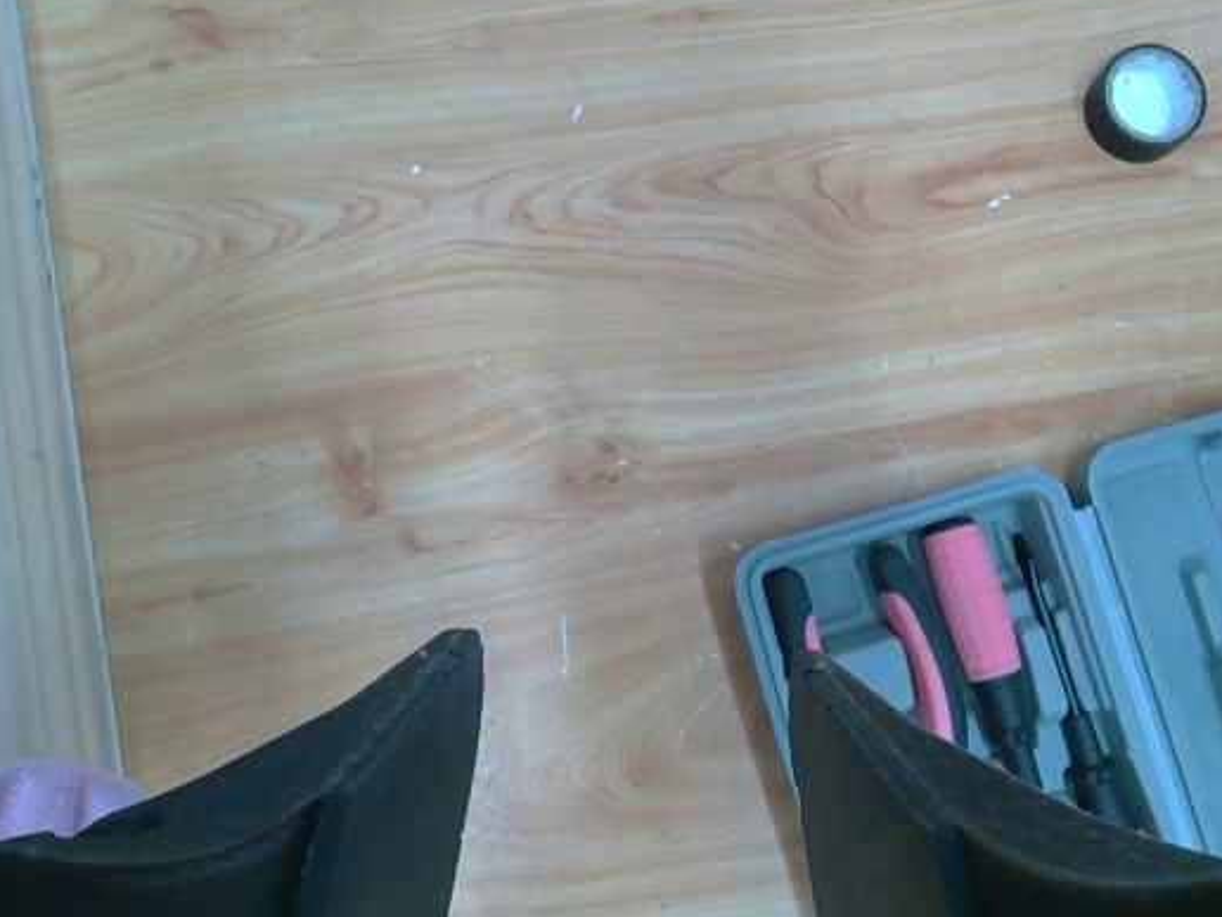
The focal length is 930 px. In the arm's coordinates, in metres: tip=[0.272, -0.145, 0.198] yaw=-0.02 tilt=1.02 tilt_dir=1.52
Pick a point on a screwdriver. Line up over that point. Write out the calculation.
Screwdriver: pixel (1092, 783)
Where the gripper would land: (614, 676)
Offset right in the picture ≈ 0.164 m
Offset up in the picture ≈ -0.033 m
Picture right, in the arm's axes = (cos(yaw), sin(yaw)) = (cos(-0.02), sin(-0.02)) = (1.000, -0.020)
Picture up, in the arm's axes = (-sin(yaw), cos(yaw)) = (0.020, 1.000)
Move = offset right * picture right + offset up * picture up = 0.164 * (1.000, -0.020) + (-0.033) * (0.020, 1.000) = (0.163, -0.036) m
New position = tip + move = (0.272, -0.145) + (0.163, -0.036) = (0.435, -0.181) m
Length of the move = sqrt(0.163^2 + (-0.036)^2) = 0.167 m
Already lined up (within 0.02 m)? 0.167 >= 0.02, so no
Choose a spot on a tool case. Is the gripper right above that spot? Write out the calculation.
Tool case: pixel (1208, 574)
Where the gripper would land: (614, 676)
Offset right in the picture ≈ 0.216 m
Offset up in the picture ≈ 0.042 m
Picture right, in the arm's axes = (cos(yaw), sin(yaw)) = (cos(-0.02), sin(-0.02)) = (1.000, -0.020)
Picture up, in the arm's axes = (-sin(yaw), cos(yaw)) = (0.020, 1.000)
Move = offset right * picture right + offset up * picture up = 0.216 * (1.000, -0.020) + 0.042 * (0.020, 1.000) = (0.217, 0.038) m
New position = tip + move = (0.272, -0.145) + (0.217, 0.038) = (0.489, -0.107) m
Length of the move = sqrt(0.217^2 + 0.038^2) = 0.220 m
Lined up (within 0.02 m)? 0.220 >= 0.02, so no
